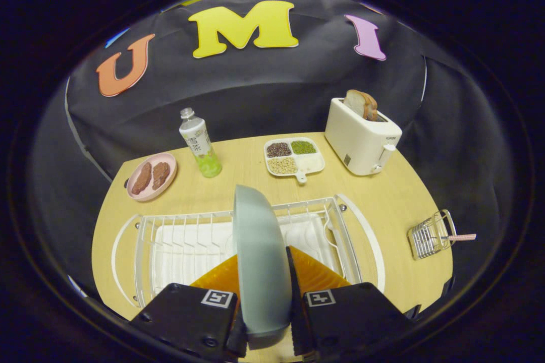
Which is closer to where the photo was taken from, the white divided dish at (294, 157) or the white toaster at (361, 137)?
white toaster
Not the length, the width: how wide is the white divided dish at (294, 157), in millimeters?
174
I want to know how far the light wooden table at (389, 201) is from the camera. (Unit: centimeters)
37.4
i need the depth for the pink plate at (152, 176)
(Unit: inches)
16.8
